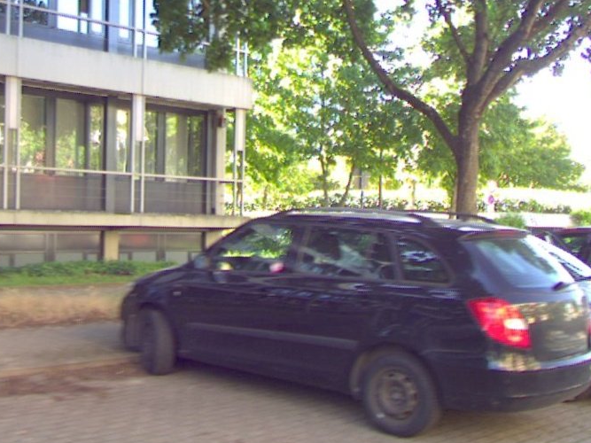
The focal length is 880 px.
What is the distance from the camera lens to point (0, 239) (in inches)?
788

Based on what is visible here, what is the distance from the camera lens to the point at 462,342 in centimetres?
605

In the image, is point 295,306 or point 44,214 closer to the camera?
point 295,306

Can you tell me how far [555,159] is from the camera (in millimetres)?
59075

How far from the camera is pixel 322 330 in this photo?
6.69 m

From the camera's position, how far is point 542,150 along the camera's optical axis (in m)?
57.2

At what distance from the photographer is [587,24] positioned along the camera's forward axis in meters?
20.8

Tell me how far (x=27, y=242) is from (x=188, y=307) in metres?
14.2

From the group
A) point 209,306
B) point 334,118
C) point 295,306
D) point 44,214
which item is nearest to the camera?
point 295,306

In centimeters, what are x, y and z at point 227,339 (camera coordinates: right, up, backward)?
(-56, -93, -720)

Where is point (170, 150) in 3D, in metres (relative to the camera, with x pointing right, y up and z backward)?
(-3.56, 1.96, -24.90)

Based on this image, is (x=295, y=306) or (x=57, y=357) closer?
(x=295, y=306)

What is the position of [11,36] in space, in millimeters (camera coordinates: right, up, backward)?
(-6277, 3950, -18743)

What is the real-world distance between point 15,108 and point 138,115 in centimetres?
367

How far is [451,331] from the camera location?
608cm

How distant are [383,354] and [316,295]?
2.11ft

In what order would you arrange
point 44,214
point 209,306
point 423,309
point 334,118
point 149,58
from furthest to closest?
point 334,118 → point 149,58 → point 44,214 → point 209,306 → point 423,309

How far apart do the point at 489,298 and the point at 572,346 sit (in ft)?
2.60

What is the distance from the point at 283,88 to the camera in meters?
30.0

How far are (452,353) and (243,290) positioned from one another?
1.86 metres

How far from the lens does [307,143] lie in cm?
2824

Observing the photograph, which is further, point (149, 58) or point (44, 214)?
point (149, 58)

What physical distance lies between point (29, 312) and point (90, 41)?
547 inches
